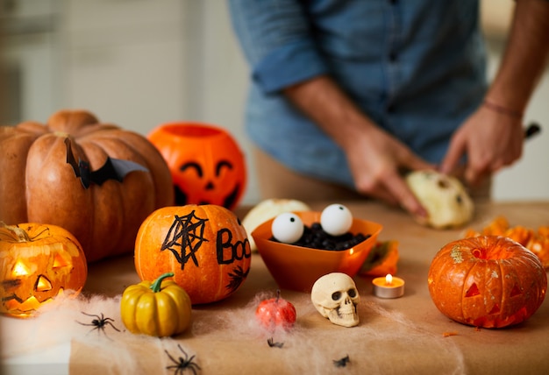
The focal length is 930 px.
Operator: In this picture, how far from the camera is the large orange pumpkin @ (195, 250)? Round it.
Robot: 1.1 meters
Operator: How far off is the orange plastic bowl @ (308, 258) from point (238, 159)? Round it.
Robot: 0.4 meters
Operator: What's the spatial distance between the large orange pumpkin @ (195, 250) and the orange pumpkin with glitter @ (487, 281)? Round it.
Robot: 0.3 meters
